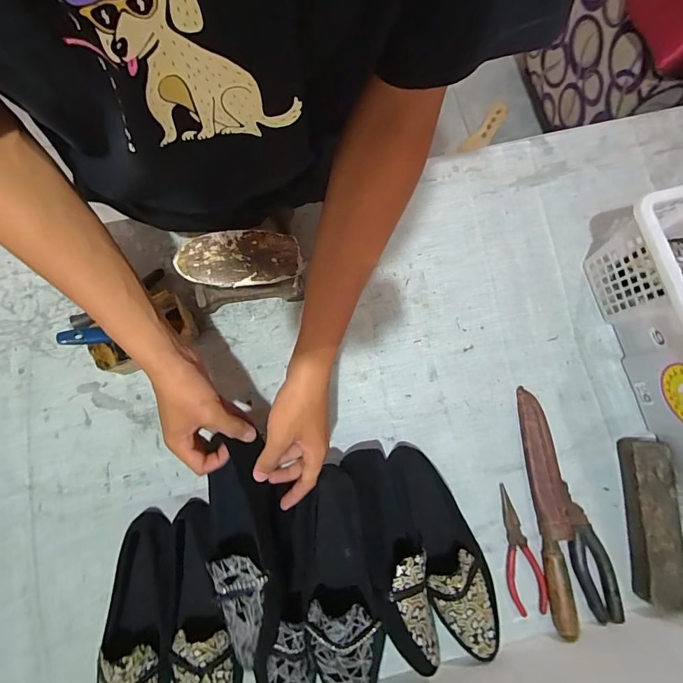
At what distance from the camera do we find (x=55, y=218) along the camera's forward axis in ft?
1.076

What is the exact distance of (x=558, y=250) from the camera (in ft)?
2.063

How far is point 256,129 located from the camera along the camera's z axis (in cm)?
28.7

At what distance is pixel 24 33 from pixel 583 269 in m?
0.687

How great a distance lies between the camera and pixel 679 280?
17.99 inches

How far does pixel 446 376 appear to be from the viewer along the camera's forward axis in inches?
23.30

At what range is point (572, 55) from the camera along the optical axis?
112.7 centimetres

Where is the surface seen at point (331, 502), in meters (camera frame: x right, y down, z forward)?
(-0.013, 0.196, 0.506)

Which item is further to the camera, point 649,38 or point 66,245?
point 649,38

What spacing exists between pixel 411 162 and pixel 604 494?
0.524 meters

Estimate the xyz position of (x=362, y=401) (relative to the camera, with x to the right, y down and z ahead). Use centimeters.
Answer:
(3.0, 8.3, 57.9)

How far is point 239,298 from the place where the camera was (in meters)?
0.570

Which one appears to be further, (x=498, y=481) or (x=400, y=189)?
(x=498, y=481)

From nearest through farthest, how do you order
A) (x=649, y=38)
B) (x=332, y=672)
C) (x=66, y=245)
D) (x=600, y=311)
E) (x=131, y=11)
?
(x=131, y=11) < (x=66, y=245) < (x=332, y=672) < (x=600, y=311) < (x=649, y=38)

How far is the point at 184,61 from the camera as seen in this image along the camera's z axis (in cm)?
22.2

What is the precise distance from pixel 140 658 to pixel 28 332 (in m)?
0.443

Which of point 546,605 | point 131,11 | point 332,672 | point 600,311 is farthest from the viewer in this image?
point 600,311

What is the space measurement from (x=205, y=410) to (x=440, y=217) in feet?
1.489

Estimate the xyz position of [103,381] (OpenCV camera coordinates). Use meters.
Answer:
(-0.338, 0.056, 0.566)

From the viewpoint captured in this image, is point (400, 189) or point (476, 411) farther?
point (476, 411)

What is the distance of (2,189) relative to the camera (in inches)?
11.97

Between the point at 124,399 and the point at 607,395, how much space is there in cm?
69.2

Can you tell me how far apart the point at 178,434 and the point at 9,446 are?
0.321 meters
